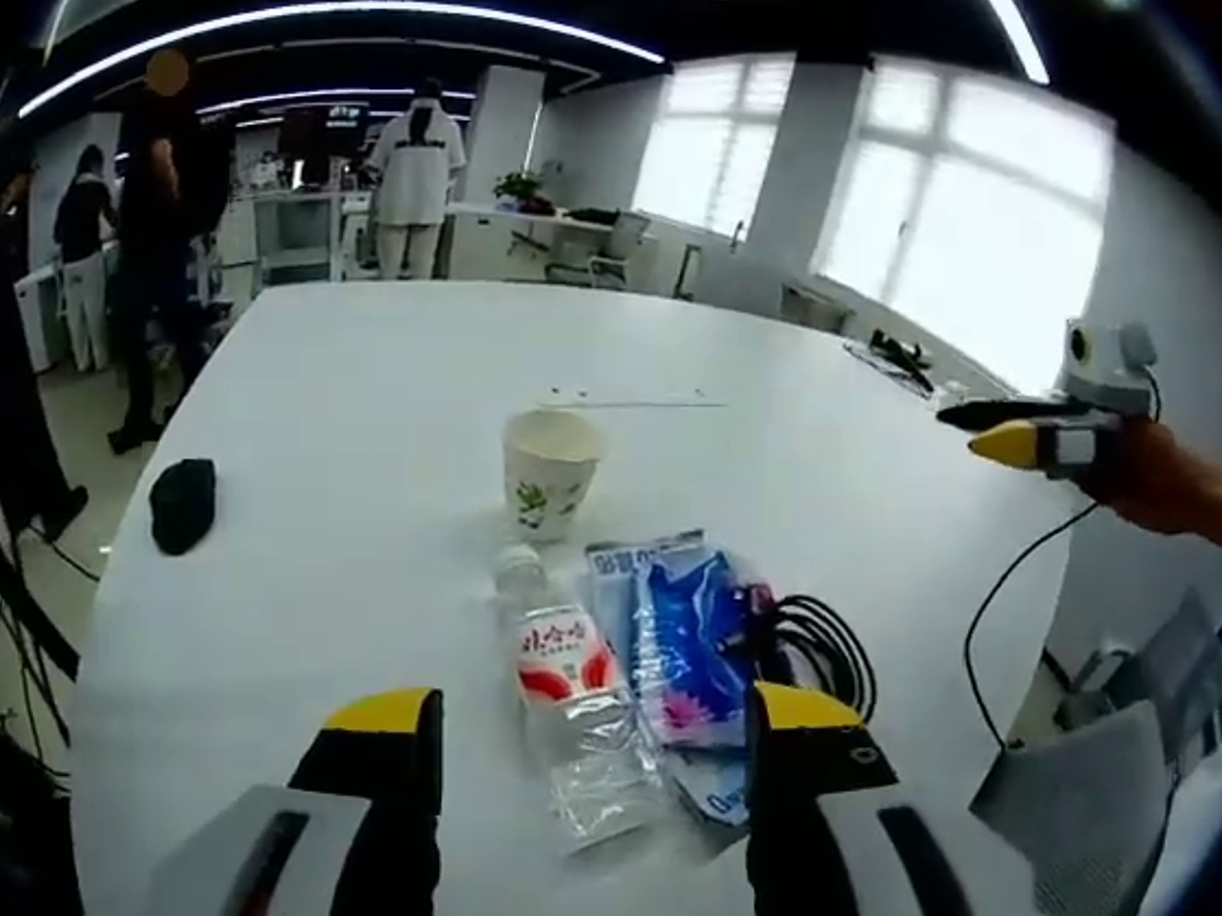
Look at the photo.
Q: Okay, the white table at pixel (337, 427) versus the paper cup: which one's closer to the camera? Reply in plain English.
A: Checking the white table against the paper cup, the one with less depth is the paper cup.
Q: Okay, the blue packet versus the plastic bottle: which one's closer to the camera? Reply in plain English.
A: In the depth comparison of the blue packet and the plastic bottle, the closer one is the plastic bottle.
Q: wondering how long the paper cup is
Reply in plain English.
A: At its longest, the paper cup measures roughly 9.9 cm.
Q: How wide is the paper cup, so I know how far to open the claw? Reply in plain English.
A: The width across the paper cup works out to 6.1 cm.
Q: Next, the distance between the blue packet at pixel (678, 639) and the white table. Reply in plain English.
A: Going straight from the blue packet to the white table covers 37.0 cm.
Q: What's the as-the-crow-flies distance from the plastic bottle at pixel (562, 680) to the paper cup at pixel (549, 473)? Reply in plain English.
A: The plastic bottle and the paper cup are 14.4 cm apart.
